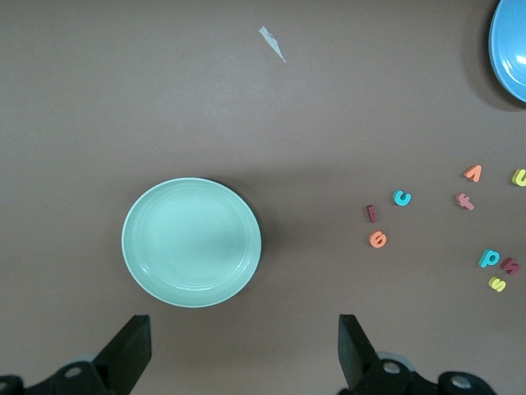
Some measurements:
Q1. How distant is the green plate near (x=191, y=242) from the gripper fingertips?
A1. 32.8cm.

